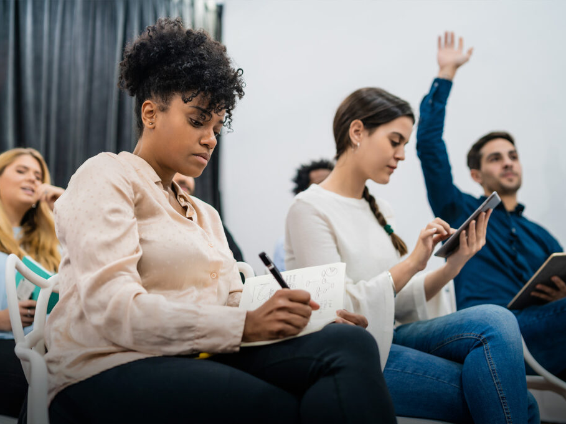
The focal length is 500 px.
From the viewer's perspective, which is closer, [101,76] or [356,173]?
[356,173]

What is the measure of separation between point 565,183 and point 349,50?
3.89 feet

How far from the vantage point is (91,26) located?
2811mm

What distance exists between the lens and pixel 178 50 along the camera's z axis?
0.91m

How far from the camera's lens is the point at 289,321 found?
2.24 ft

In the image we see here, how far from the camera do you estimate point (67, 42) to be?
2736mm

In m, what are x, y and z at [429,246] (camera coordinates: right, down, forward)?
(0.35, 0.08, 1.21)

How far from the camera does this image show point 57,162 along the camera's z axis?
2733mm

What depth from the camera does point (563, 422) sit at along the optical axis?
1859mm

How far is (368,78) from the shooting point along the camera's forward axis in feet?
8.17

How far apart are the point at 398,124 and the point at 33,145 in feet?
6.67

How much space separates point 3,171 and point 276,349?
1558mm

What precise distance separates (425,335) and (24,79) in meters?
2.45

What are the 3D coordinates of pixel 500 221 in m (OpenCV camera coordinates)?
(0.81, 0.03, 1.87)

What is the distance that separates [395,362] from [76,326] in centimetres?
67

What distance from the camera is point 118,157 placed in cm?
82

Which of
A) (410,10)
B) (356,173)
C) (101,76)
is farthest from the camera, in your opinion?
(101,76)

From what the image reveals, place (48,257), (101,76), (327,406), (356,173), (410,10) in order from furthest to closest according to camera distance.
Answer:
(101,76), (410,10), (48,257), (356,173), (327,406)

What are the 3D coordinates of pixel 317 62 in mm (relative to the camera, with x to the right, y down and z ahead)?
(186, -799, 2666)

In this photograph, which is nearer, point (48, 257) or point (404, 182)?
point (48, 257)

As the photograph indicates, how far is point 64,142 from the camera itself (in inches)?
108

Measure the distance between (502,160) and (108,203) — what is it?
1779mm

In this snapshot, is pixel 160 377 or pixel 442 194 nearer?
pixel 160 377
